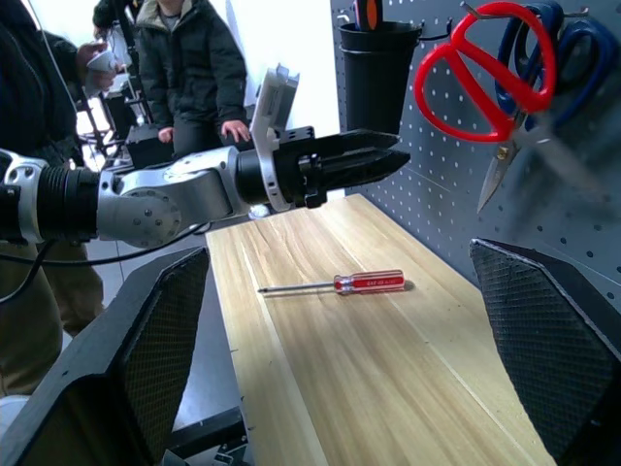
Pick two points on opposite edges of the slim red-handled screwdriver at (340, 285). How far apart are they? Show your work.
Physical size ≈ 18.2 cm
Endpoints: (259, 292), (404, 280)
Size in pixels = √((404 − 259)² + (292 − 280)²) = 145 px
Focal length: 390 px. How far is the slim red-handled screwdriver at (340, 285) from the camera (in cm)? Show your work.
Depth = focal length × physical size ÷ size in pixels = 390 × 18.2 ÷ 145 = 49.0 cm
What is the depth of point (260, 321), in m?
0.45
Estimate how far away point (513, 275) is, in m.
0.08
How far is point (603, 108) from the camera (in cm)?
25.5
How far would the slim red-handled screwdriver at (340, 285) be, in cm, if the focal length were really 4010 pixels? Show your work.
Depth = focal length × physical size ÷ size in pixels = 4010 × 18.2 ÷ 145 = 503.3 cm
